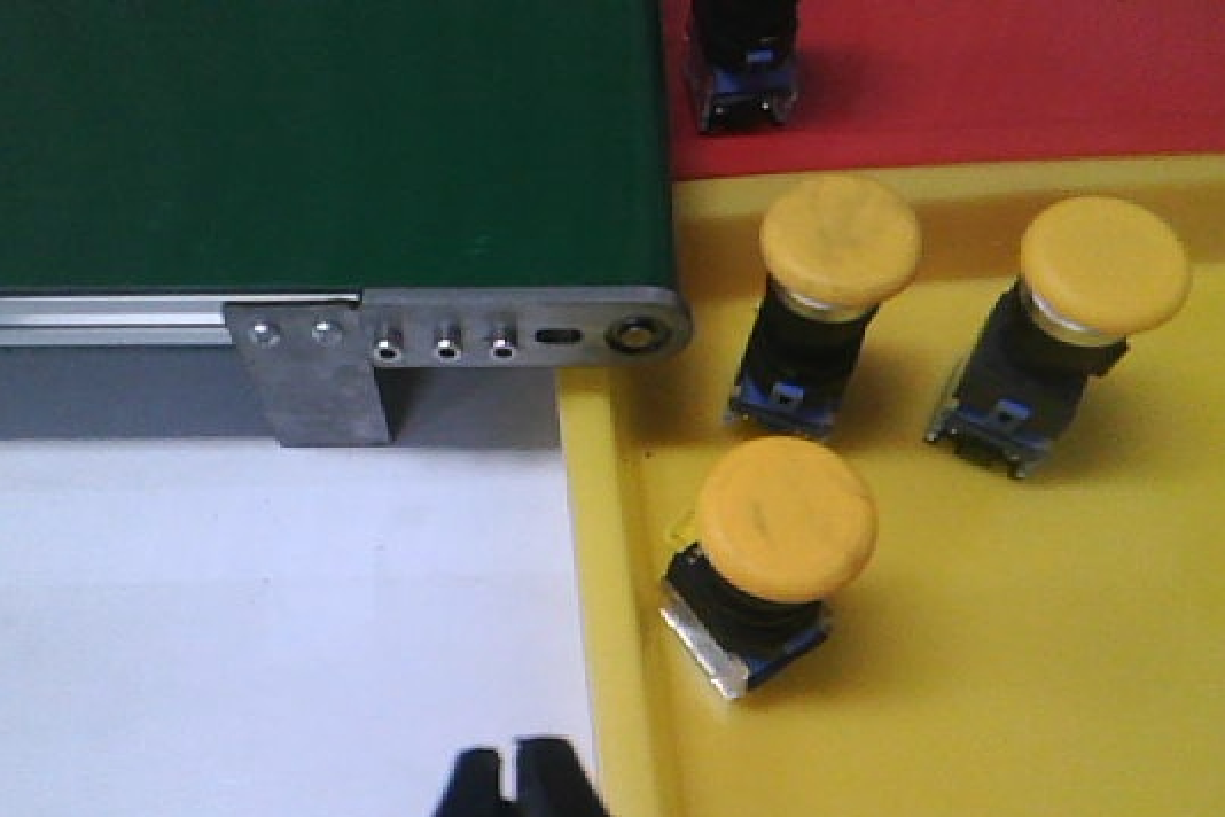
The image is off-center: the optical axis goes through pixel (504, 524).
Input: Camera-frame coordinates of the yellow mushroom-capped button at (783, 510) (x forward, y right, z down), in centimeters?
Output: (23.7, 5.9, -0.3)
